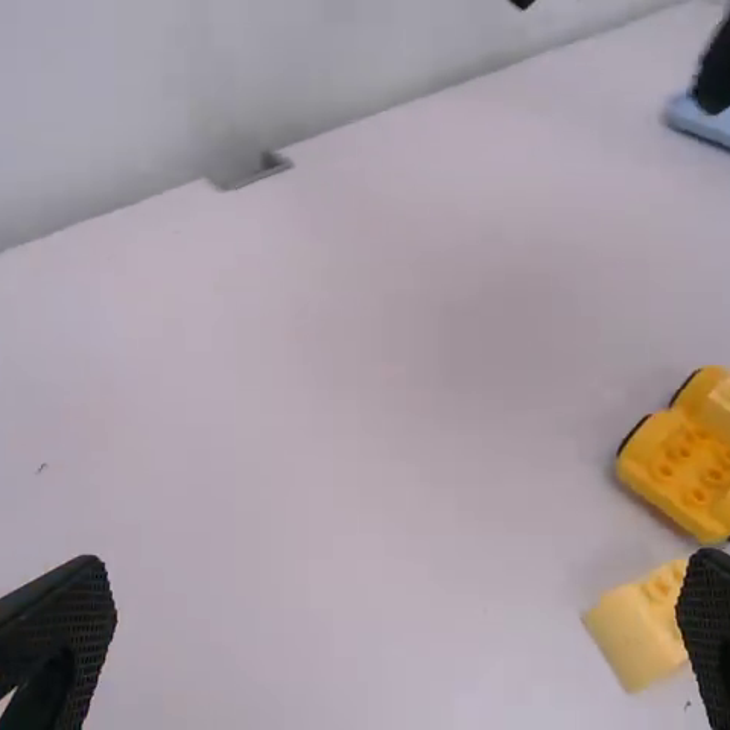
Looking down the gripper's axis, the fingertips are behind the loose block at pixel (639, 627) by 3.4 inches.
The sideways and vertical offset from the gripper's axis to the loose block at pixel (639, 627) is 3.6 inches to the right and 4.4 inches down.
